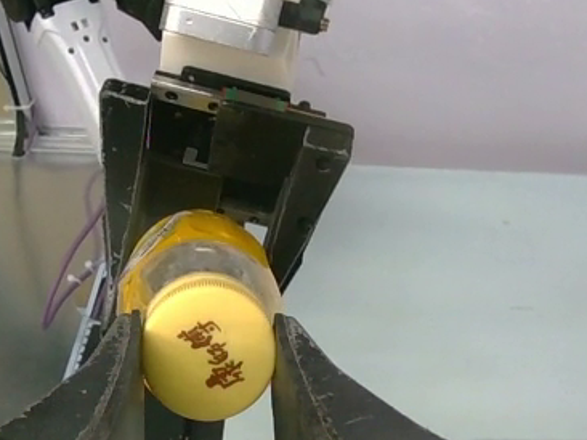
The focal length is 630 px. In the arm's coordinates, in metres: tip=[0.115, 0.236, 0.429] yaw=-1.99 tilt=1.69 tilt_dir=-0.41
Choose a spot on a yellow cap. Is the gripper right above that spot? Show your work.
Yellow cap: at (209, 346)
Where the gripper would land: (215, 327)
Gap right in the picture: about -0.001 m
Gap up in the picture: about -0.012 m
Picture right, in the arm's axes = (cos(yaw), sin(yaw)) = (cos(-1.99), sin(-1.99)) = (-0.407, -0.913)
Picture up, in the arm's axes = (-sin(yaw), cos(yaw)) = (0.913, -0.407)
Move = gap right * picture right + gap up * picture up = -0.001 * (-0.407, -0.913) + (-0.012) * (0.913, -0.407) = (-0.011, 0.006) m
New position = tip + move = (0.115, 0.236) + (-0.011, 0.006) = (0.104, 0.242) m
Length of the move = sqrt((-0.011)^2 + 0.006^2) = 0.013 m
Lined up (within 0.02 m)? 0.013 < 0.02, so yes
